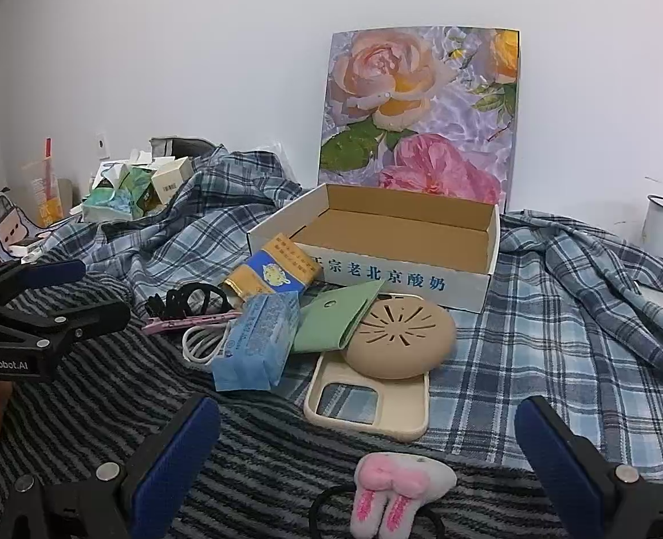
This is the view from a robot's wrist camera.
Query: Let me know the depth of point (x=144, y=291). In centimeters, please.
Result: 33.2 cm
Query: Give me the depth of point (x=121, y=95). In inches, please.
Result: 31.5 in
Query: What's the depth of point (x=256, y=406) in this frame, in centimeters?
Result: 18.8 cm
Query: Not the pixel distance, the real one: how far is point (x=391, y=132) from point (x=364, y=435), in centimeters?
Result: 43.7 cm
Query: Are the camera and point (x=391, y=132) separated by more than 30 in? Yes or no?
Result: no
